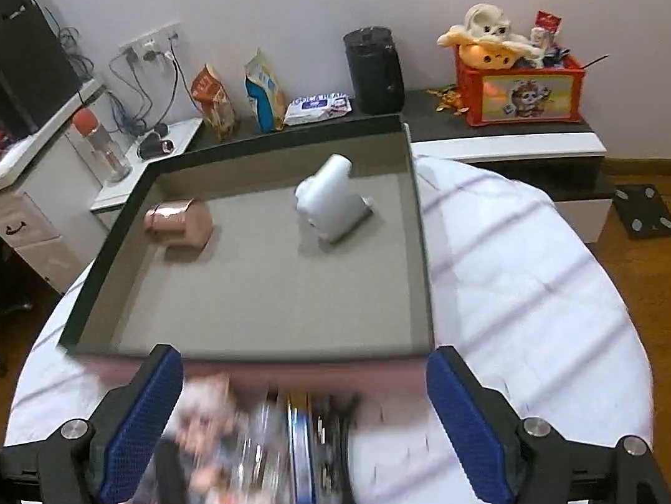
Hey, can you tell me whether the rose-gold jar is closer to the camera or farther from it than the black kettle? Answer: closer
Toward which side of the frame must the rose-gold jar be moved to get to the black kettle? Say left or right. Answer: right
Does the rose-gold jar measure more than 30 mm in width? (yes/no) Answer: yes
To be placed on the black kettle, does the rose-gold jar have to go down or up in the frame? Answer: up
